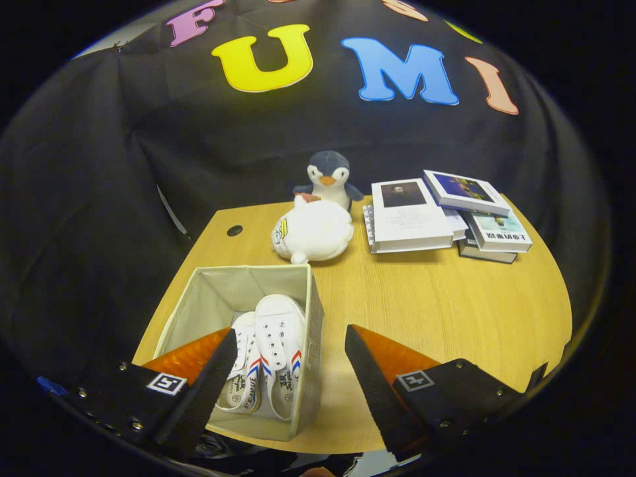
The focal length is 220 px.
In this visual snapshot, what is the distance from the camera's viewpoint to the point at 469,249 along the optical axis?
16.95 inches

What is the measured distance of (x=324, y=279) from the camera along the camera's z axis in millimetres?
480

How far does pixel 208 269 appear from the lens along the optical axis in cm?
30.2

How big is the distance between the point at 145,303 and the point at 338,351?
2.760ft

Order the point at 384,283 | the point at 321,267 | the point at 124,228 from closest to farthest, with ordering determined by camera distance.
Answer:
the point at 384,283 → the point at 321,267 → the point at 124,228

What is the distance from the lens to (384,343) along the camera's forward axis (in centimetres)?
11.6

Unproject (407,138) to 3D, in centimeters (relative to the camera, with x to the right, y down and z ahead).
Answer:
(31.4, -39.0, 62.5)

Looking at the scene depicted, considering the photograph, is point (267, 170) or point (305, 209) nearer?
point (305, 209)

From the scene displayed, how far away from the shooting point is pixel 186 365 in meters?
0.08

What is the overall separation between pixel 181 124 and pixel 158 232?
55.5 cm

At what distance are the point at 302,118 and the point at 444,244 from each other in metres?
0.60

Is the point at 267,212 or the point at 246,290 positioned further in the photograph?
the point at 267,212

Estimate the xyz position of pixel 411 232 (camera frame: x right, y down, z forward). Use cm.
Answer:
(19.6, -1.6, 42.5)

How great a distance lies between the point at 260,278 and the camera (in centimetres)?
30.8

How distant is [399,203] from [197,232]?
38.61 inches

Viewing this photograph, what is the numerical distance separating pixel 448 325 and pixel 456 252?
0.705 ft

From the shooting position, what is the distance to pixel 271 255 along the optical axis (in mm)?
576

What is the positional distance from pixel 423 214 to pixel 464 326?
293 millimetres

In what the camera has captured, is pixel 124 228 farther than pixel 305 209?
Yes

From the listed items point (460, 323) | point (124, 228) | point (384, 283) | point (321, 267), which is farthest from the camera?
point (124, 228)

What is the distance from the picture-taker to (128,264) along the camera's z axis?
24.48 inches

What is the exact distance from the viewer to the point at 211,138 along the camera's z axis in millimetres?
666

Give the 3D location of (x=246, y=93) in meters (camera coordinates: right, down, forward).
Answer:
(-0.215, -0.563, 0.544)
